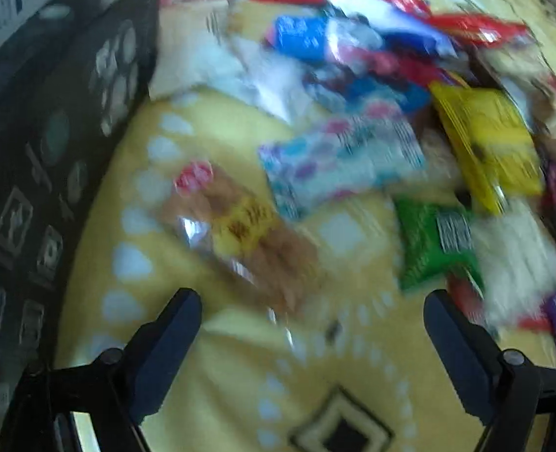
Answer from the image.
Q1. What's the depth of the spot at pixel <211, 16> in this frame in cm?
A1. 14.3 centimeters.

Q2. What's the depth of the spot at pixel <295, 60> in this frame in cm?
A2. 14.5 centimeters.

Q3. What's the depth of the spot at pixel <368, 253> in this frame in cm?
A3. 13.2 centimeters.

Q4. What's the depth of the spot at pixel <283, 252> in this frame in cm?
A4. 11.4 centimeters.

